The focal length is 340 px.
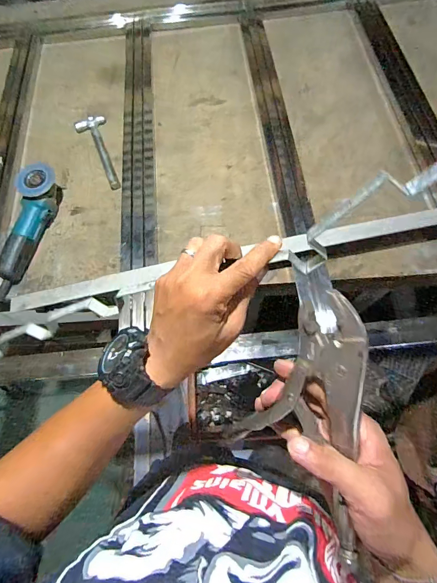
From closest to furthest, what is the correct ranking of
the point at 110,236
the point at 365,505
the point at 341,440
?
the point at 365,505 < the point at 341,440 < the point at 110,236

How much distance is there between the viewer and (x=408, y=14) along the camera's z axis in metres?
1.009

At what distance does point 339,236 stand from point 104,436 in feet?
2.025

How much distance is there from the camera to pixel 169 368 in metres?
0.305

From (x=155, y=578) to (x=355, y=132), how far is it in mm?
1004

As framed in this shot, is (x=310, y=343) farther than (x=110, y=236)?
No

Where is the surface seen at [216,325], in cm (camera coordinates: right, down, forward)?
(-0.2, 2.7, 29.6)

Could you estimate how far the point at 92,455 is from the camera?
33.3 centimetres

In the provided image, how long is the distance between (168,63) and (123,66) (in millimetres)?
147

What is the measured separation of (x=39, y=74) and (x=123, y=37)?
0.994 feet

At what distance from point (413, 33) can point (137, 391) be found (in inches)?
52.46

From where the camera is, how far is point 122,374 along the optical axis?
0.292 meters

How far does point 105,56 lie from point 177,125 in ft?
1.279

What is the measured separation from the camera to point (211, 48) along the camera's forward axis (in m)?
1.024

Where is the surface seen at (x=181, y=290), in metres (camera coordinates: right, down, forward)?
(-0.033, -0.003, 0.293)

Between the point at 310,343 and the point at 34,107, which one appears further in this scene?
the point at 34,107

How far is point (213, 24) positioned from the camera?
3.456 ft

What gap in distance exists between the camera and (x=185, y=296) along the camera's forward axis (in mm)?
290

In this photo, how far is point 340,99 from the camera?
0.955m

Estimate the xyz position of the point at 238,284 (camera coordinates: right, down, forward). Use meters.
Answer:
(0.017, -0.008, 0.294)

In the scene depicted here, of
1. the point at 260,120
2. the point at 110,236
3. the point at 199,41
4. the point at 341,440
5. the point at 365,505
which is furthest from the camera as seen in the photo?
the point at 199,41

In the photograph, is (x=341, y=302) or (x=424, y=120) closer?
(x=341, y=302)

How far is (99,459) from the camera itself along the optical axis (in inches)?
13.45
